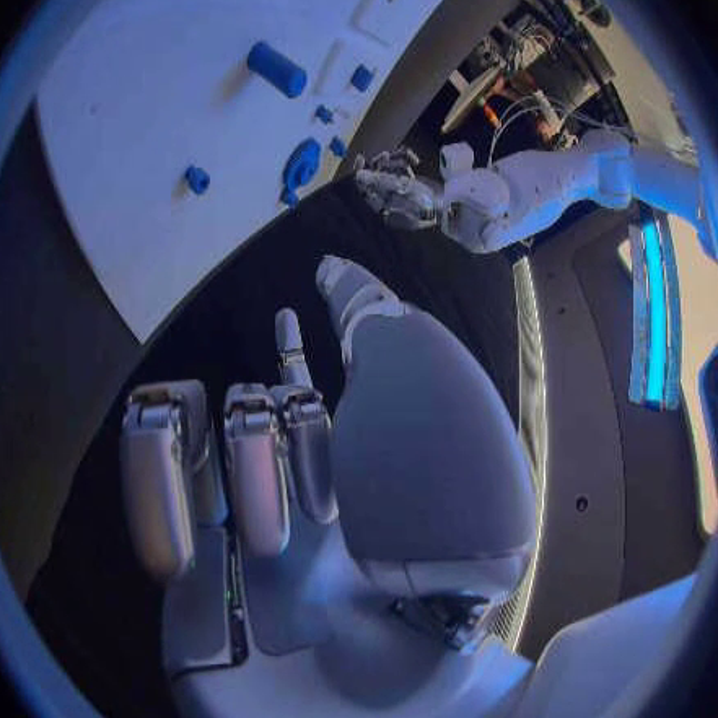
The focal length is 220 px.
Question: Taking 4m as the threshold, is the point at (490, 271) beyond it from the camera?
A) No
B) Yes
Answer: A

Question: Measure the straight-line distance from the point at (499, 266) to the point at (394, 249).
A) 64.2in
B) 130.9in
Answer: A

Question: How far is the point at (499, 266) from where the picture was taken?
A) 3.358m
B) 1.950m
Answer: B

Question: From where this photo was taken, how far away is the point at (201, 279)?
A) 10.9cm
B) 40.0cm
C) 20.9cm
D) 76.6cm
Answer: C

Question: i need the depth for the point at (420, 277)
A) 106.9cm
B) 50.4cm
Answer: A

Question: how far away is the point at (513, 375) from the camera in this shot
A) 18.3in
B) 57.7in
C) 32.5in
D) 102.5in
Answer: B

